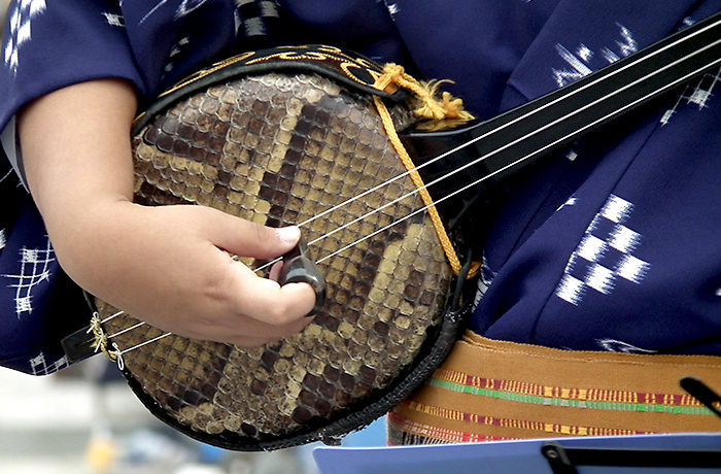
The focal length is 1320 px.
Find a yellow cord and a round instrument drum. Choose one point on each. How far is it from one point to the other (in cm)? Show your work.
Yellow cord: at (437, 120), depth ≈ 68.8 cm
Round instrument drum: at (345, 226), depth ≈ 68.0 cm
Gap across the image ≈ 7.3 cm
Depth gap = 68.8 - 68.0 = 0.8 cm
Distance = sqrt(gap across the image^2 + depth gap^2) = sqrt(7.3^2 + 0.8^2) = 7.3 cm
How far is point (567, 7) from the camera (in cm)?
64.4
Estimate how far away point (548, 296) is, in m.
0.642
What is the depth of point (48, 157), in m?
0.656
